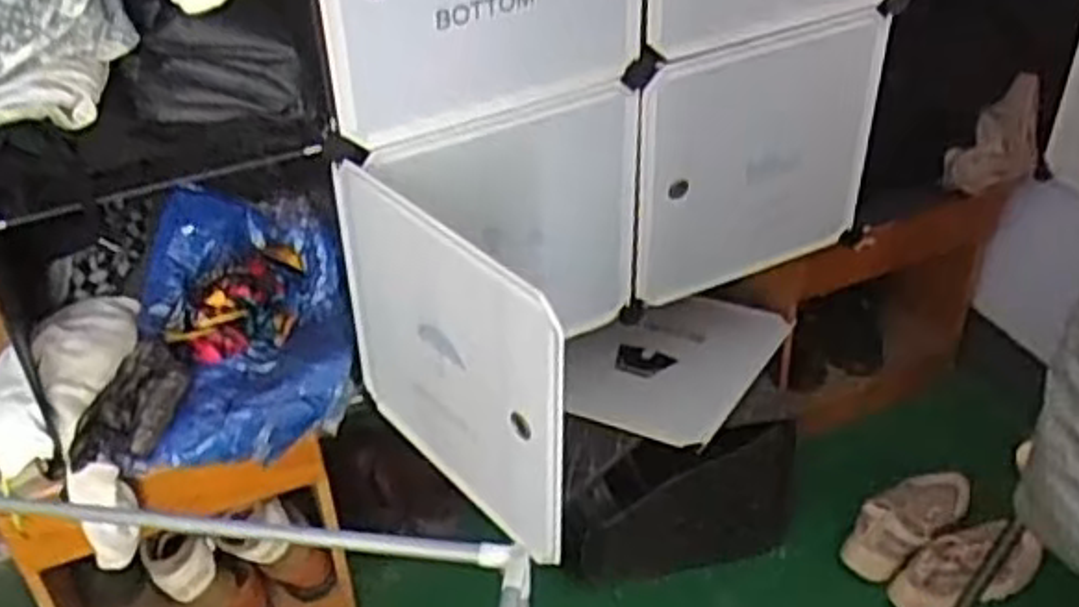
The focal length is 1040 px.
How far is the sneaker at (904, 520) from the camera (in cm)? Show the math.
Edge pixels: (845, 567), (961, 473)
Real size parallel to the image plane ≈ 23.8 cm
Size in pixels = √((961 - 845)² + (567 - 473)²) = 149 px
Depth = focal length × real size / size in pixels = 1040 × 23.8 / 149 = 166.1 cm
